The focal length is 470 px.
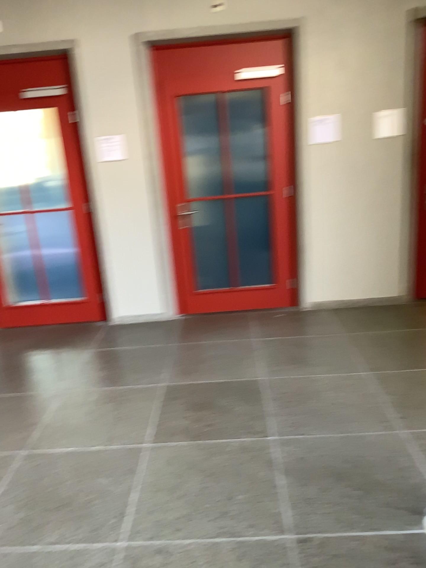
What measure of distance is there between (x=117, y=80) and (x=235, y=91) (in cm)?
100

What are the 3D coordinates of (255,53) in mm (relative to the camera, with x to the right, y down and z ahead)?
(346, -1920, 3928)

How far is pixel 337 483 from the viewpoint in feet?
7.19

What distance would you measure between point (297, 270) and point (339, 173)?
0.95 m

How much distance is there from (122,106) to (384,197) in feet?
7.96

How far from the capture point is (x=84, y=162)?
415cm

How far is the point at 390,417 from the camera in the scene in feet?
8.75

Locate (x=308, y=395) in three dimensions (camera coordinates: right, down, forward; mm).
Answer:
(597, 711, 2959)

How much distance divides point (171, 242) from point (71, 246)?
100cm

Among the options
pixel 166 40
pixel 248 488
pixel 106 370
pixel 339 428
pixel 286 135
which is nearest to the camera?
pixel 248 488

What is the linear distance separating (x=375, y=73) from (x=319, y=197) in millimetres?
1101

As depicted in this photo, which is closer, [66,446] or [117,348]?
[66,446]

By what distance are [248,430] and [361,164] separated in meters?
2.63

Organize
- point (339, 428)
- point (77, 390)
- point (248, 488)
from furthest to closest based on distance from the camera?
point (77, 390) > point (339, 428) > point (248, 488)

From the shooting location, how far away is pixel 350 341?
368 centimetres

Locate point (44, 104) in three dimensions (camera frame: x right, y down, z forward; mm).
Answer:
(-1466, -1540, 4055)

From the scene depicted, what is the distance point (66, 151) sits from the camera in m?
4.16

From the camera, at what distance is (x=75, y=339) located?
4.16 metres

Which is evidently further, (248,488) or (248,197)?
(248,197)

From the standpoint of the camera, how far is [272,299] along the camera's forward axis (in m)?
4.51

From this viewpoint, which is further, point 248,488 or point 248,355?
point 248,355

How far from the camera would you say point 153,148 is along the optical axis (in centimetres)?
411

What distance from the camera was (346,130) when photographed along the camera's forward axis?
4043mm
